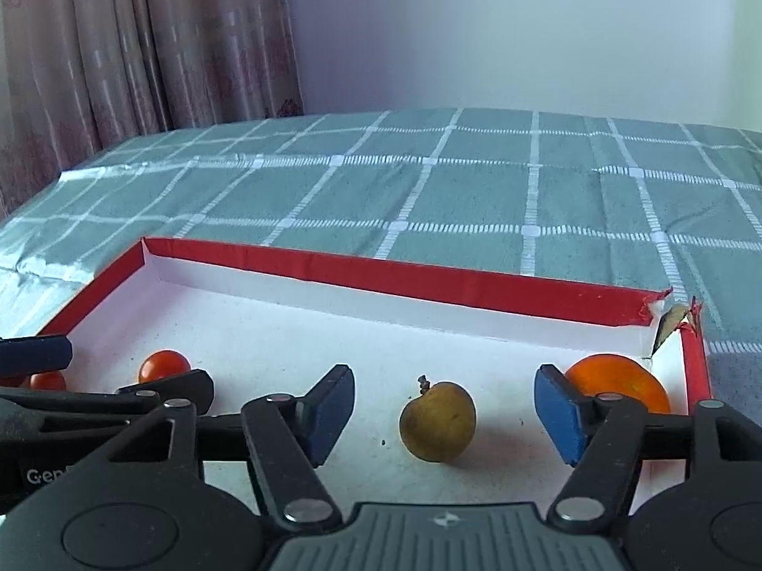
Q1. Edge to edge, how wide is the green fruit @ [437, 422]? I need it in mm. Return JSON.
A1. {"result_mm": 27}

Q2. Let me check the distance from the green fruit @ [437, 422] to the orange fruit @ [596, 375]. I need it in mm. Return JSON.
A2. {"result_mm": 61}

Q3. Checking: how far is the green fruit @ [437, 422] from my camera right now? I need it in mm. Return JSON.
A3. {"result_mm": 157}

